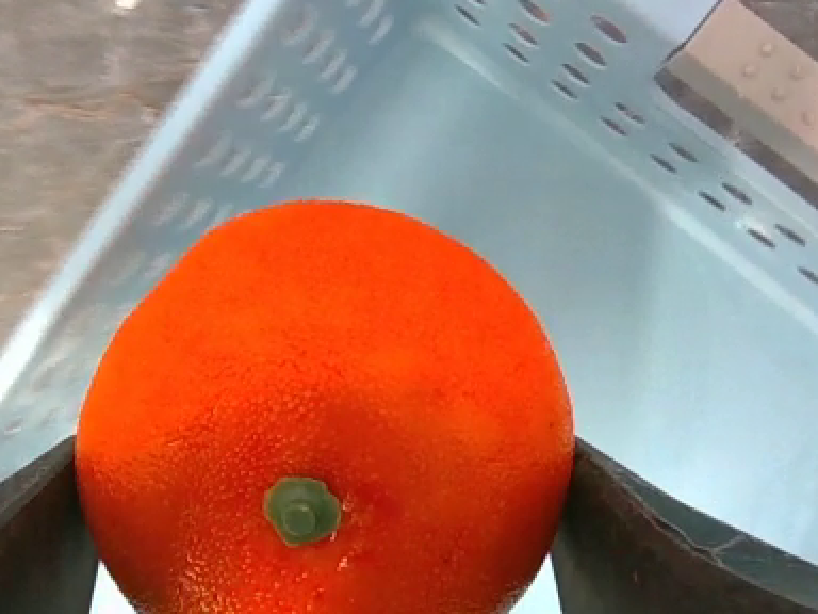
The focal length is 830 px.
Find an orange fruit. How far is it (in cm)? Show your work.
Pixel: (324, 429)
Edges: (149, 293), (505, 610)
Size in the image = √((505 - 149)² + (610 - 293)²) = 477 px
Actual size ≈ 6.9 cm
Distance = focal length × actual size / size in the image = 830 × 6.9 / 477 = 12.0 cm
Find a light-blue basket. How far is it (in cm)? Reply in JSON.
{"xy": [452, 45], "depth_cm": 21.5}
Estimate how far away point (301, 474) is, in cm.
11.0
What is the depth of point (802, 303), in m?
0.21
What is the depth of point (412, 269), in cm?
11.9
